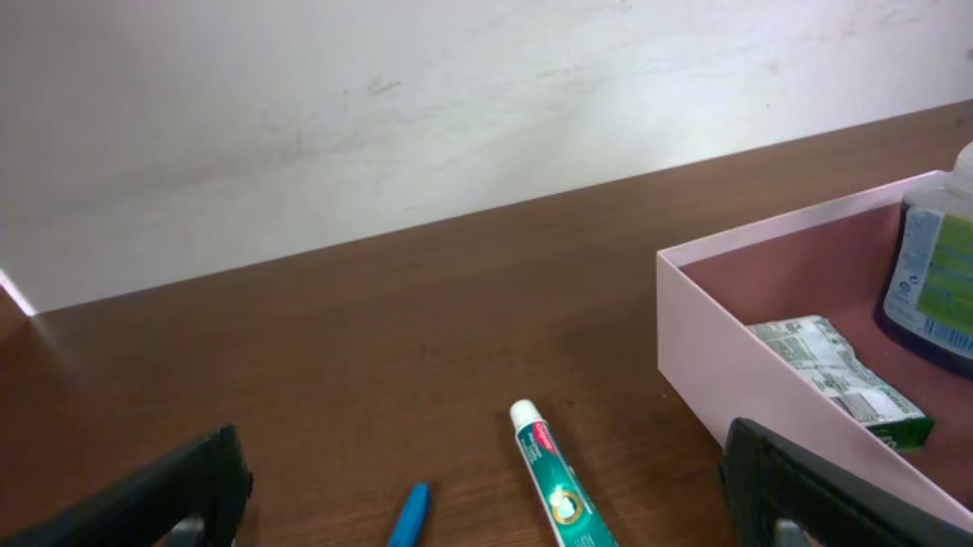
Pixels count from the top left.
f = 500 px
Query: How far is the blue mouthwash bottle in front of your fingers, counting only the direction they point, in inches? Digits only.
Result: 6.9
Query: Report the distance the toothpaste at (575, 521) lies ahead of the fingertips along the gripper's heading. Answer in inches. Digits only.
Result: 3.5
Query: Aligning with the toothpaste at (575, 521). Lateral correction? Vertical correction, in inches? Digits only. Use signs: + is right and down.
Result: (1.7, 5.4)
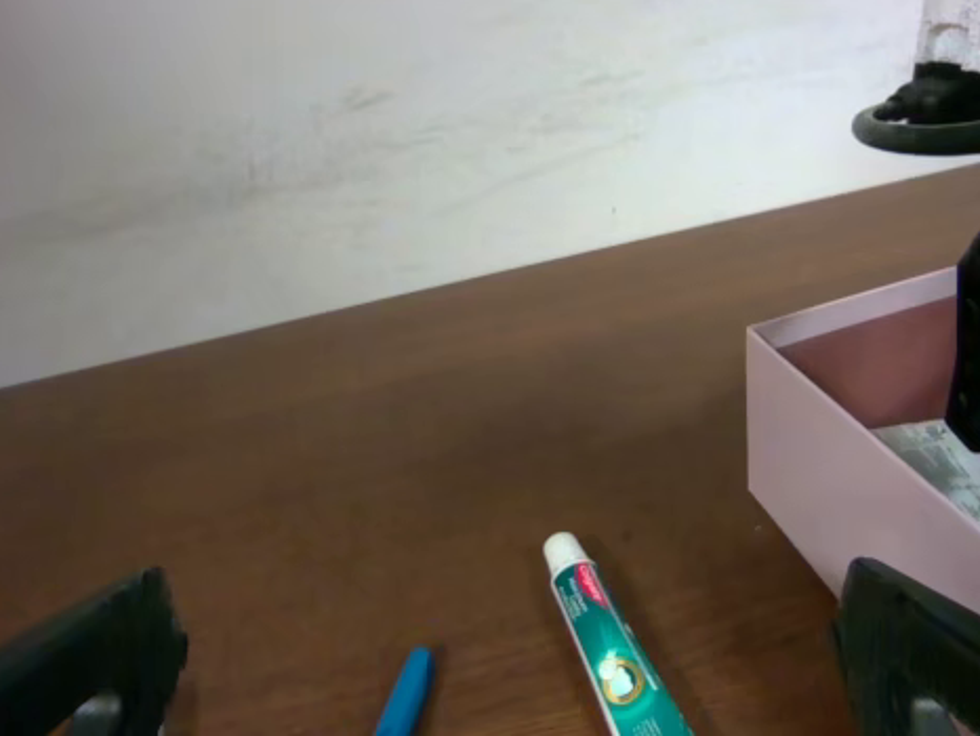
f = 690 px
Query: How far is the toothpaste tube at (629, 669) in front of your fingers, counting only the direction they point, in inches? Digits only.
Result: 3.9
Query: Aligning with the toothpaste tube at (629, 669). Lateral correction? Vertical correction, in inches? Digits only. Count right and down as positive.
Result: (1.7, 5.3)
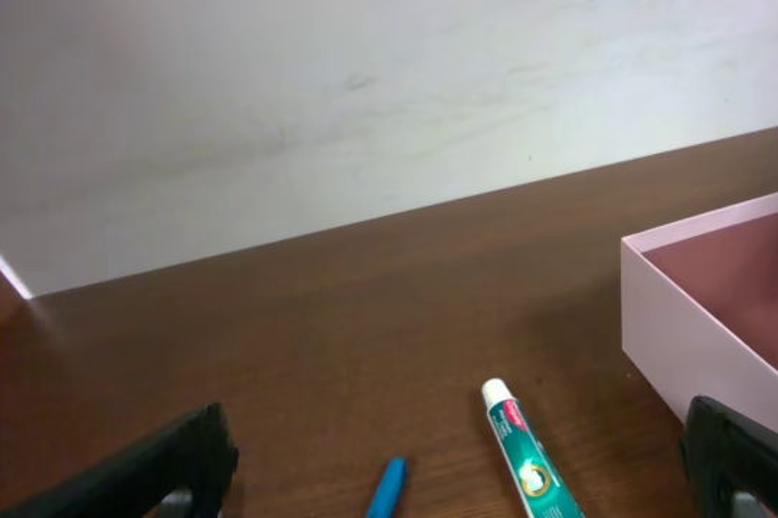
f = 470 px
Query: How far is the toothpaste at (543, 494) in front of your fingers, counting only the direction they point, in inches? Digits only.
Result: 3.5
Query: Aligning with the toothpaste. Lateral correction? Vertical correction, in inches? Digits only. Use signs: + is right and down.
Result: (1.7, 5.4)
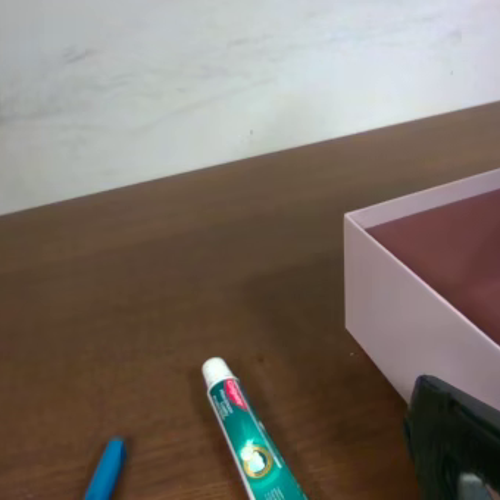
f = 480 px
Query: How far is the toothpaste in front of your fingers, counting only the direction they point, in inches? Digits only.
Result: 4.3
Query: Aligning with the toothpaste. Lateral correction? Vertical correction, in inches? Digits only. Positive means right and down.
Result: (1.5, 5.3)
